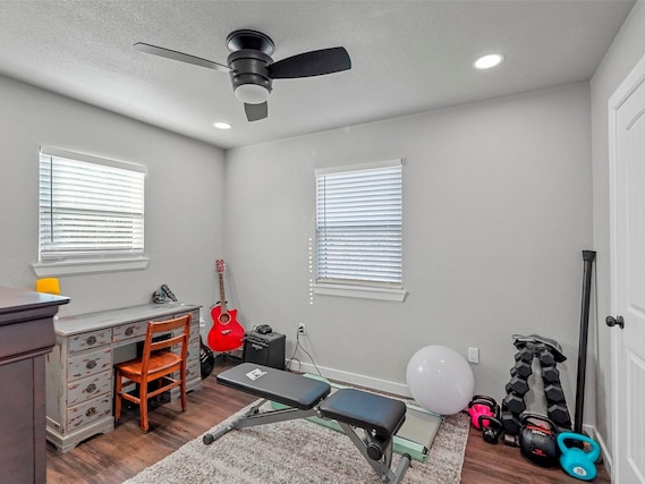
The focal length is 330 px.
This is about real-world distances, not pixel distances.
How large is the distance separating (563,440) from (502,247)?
1.35 m

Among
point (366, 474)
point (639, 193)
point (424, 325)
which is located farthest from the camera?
point (424, 325)

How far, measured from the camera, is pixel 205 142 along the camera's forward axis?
12.7ft

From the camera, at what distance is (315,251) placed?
3.52 metres

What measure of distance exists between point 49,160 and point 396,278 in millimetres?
3050

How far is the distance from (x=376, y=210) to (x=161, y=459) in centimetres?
256

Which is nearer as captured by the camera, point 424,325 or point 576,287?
point 576,287

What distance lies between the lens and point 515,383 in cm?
231

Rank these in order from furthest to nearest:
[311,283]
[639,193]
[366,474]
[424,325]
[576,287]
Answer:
1. [311,283]
2. [424,325]
3. [576,287]
4. [366,474]
5. [639,193]

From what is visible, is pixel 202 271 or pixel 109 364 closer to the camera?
pixel 109 364

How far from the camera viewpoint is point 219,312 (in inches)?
151

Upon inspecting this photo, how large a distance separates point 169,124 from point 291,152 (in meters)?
1.25

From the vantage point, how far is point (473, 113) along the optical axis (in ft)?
8.91

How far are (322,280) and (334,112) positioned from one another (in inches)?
65.8

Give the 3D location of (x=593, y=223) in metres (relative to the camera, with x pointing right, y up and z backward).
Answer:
(1.95, 0.13, -2.31)

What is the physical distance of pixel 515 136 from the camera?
2.57 meters

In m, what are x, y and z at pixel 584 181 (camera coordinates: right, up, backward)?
(1.91, 0.44, -2.34)

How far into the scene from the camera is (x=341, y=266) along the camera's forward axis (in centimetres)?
338

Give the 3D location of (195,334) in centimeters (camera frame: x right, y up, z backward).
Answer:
(-121, -89, -316)

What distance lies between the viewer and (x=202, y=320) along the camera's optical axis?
3.88 metres

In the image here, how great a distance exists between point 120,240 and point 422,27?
9.91 feet

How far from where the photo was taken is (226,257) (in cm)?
417

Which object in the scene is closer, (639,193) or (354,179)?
(639,193)
